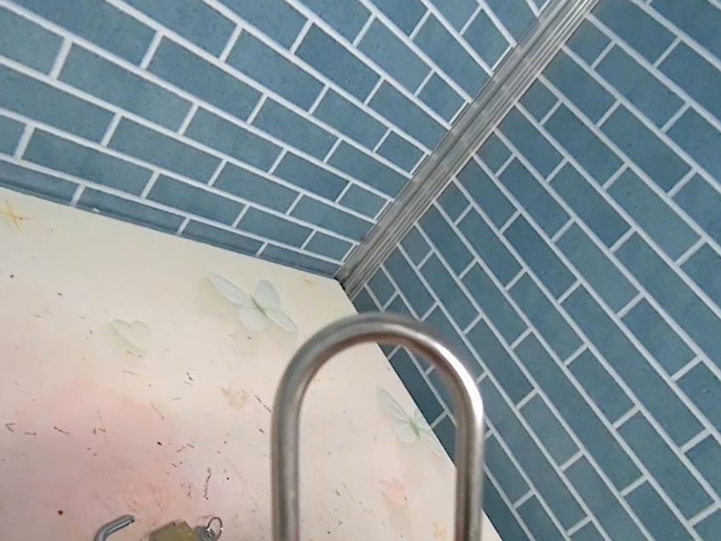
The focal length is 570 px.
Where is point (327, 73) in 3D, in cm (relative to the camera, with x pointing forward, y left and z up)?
(66.8, 3.6, 19.5)

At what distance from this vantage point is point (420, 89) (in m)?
0.758

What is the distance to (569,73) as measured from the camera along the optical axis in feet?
2.551

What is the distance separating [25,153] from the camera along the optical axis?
0.553m

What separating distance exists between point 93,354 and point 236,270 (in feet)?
0.837

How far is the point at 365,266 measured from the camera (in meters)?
0.902

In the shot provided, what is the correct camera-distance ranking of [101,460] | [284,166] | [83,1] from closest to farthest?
[101,460], [83,1], [284,166]

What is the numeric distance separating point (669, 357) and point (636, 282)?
0.091m

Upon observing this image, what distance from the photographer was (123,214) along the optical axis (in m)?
0.648

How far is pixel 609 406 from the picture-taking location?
2.180ft

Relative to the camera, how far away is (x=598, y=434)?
2.184 ft

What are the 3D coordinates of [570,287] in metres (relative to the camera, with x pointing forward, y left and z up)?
(0.721, -0.267, -0.026)

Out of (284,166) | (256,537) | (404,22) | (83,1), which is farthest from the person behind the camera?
(284,166)

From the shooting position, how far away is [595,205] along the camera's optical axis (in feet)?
2.369

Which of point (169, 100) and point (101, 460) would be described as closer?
point (101, 460)

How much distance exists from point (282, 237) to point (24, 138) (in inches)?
12.98

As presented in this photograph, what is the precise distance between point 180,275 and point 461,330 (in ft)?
1.296

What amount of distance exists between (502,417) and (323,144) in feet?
1.320

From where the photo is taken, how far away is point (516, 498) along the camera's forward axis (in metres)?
0.711

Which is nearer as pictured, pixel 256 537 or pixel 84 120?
pixel 256 537

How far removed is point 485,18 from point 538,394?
43.7cm

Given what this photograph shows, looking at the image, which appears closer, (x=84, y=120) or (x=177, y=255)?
(x=84, y=120)

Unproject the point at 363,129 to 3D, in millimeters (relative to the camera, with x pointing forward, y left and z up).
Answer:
(751, -4, 157)
